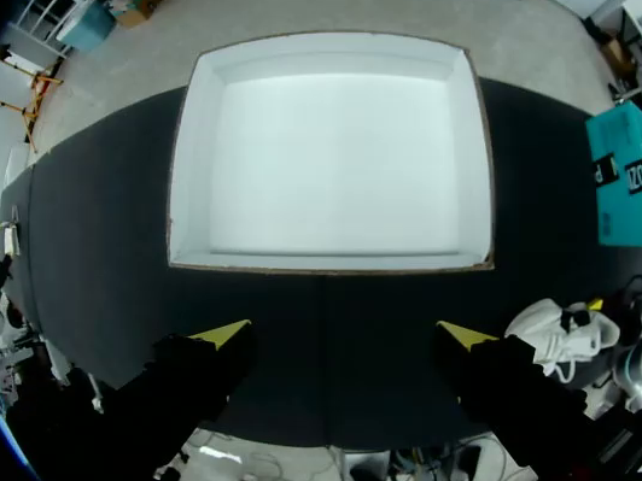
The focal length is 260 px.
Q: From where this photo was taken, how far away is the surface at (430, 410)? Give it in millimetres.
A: ~348 mm
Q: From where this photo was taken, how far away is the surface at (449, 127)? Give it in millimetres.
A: ~324 mm
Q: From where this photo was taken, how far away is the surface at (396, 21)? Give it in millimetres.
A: ~401 mm
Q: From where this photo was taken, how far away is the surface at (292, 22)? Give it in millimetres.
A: ~421 mm
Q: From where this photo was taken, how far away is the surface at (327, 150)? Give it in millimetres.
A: ~344 mm
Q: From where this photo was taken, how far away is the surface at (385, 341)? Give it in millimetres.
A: ~350 mm
